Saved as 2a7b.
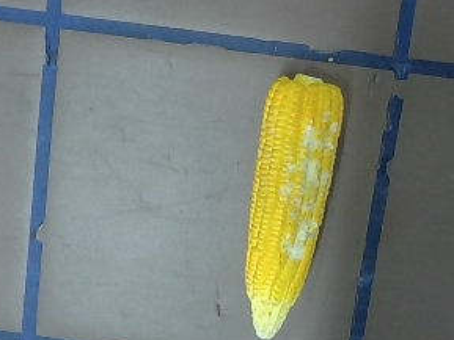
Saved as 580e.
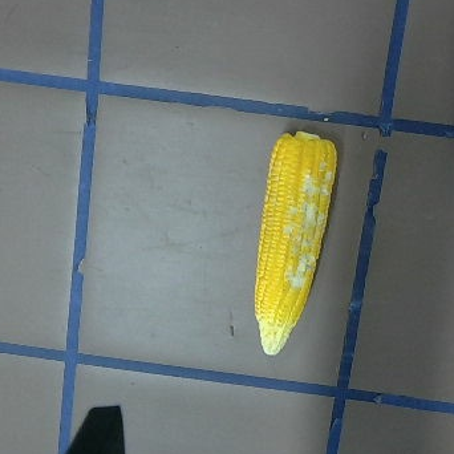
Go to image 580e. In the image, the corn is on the right.
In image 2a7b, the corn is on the right.
